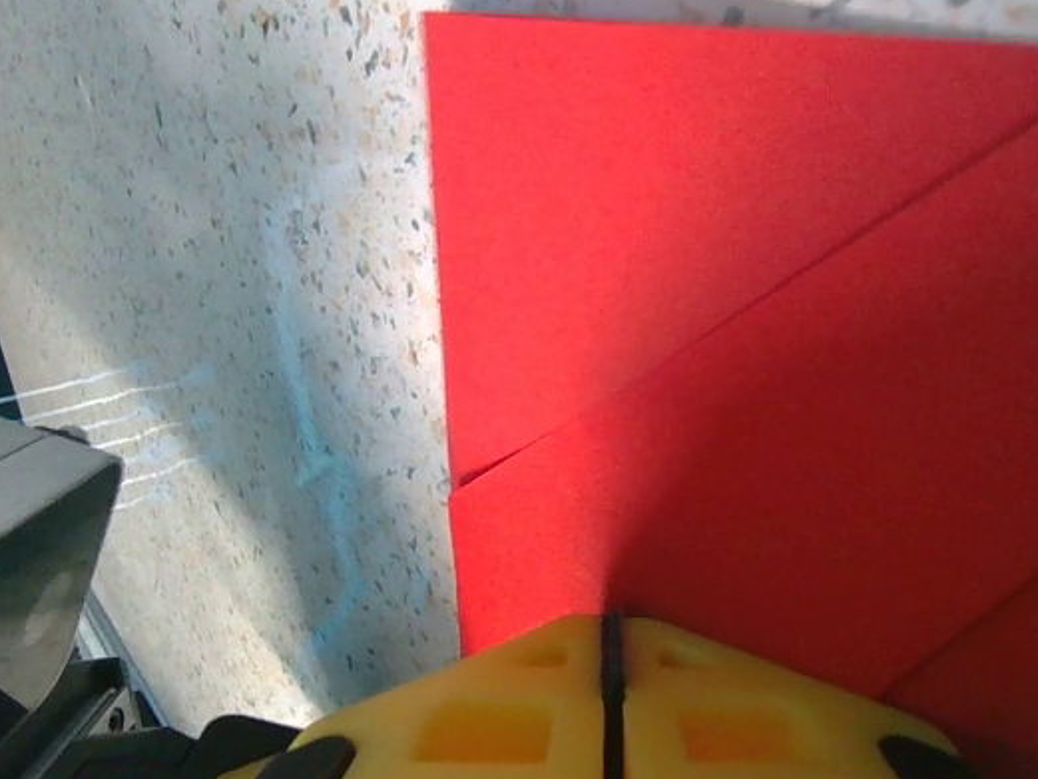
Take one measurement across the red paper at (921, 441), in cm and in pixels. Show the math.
Physical size: about 2.8 cm
Endpoints: (812, 269), (1014, 589)
Size in the image = sqrt((1014 - 812)^2 + (589 - 269)^2) = 378 px
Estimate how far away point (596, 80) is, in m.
0.072
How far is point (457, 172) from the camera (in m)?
0.091
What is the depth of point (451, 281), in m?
0.098
